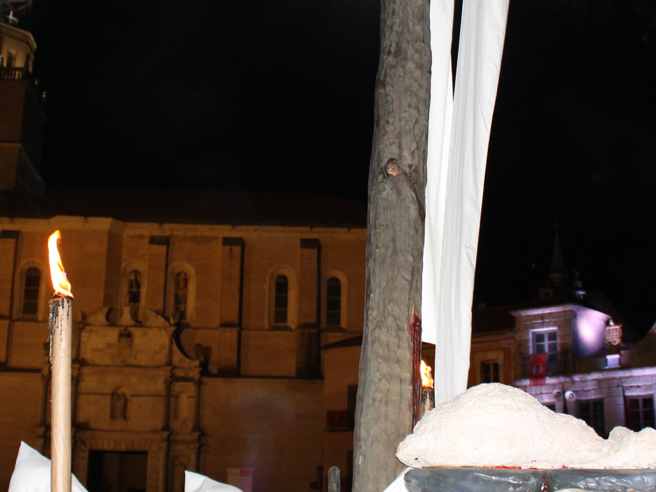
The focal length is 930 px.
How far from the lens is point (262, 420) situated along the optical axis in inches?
1422

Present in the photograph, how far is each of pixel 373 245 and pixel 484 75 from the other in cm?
131

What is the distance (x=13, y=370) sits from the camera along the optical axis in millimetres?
36346

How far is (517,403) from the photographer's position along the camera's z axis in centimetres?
319

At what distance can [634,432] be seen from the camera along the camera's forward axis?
310cm

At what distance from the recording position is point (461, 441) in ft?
10.2

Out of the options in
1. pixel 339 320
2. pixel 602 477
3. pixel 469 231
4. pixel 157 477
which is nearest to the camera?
pixel 602 477

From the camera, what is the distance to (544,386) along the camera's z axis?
33755 mm

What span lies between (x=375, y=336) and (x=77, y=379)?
31246 millimetres

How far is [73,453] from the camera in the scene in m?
36.5

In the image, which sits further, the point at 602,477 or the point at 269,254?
the point at 269,254

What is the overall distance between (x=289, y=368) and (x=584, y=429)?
35925 mm

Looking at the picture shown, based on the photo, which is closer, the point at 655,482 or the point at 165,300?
the point at 655,482

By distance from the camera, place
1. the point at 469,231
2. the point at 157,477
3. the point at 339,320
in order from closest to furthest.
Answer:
1. the point at 469,231
2. the point at 157,477
3. the point at 339,320

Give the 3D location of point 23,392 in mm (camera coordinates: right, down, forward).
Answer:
(-11545, 5550, 35670)

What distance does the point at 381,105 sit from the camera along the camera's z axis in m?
5.14

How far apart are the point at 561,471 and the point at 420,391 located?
1.87 metres

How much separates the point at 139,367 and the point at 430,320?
104ft

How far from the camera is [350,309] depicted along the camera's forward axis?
39.6 metres

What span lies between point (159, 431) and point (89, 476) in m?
3.03

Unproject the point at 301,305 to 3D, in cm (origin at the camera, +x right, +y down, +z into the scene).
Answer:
(-111, 249, 3942)

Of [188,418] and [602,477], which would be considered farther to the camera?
[188,418]

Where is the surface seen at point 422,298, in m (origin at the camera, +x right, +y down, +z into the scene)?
(0.52, 0.29, 5.13)
